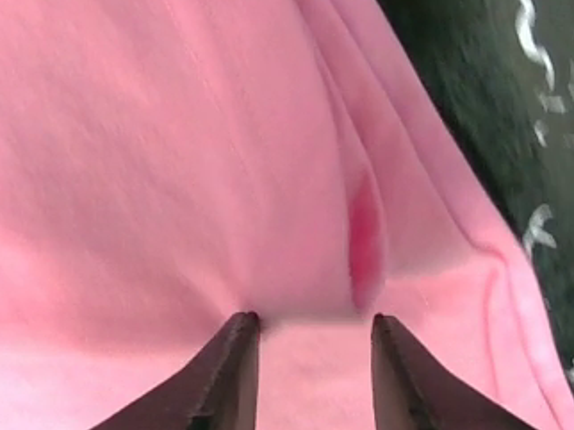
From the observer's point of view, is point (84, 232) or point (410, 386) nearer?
point (410, 386)

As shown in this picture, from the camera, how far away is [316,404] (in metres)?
0.187

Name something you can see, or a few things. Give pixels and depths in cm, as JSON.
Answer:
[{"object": "pink cloth", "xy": [11, 75], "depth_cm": 14.1}]

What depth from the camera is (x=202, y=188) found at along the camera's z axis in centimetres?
15.2

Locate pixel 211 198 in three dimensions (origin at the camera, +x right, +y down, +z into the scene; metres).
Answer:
(-0.016, -0.003, 0.153)

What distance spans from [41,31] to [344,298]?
0.286ft

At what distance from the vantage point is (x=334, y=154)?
0.147 meters

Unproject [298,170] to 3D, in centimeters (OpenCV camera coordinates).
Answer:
(0.3, -0.9, 14.9)

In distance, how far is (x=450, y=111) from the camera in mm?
148

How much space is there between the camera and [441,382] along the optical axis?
0.102m

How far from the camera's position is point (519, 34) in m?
0.140

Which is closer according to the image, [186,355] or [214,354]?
[214,354]

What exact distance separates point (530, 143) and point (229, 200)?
0.067m

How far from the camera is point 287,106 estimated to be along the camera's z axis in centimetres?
14.4

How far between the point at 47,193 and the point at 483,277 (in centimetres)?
10.3

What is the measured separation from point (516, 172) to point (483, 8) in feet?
0.125

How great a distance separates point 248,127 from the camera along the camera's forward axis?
0.478ft

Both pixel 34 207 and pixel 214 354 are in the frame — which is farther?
pixel 34 207
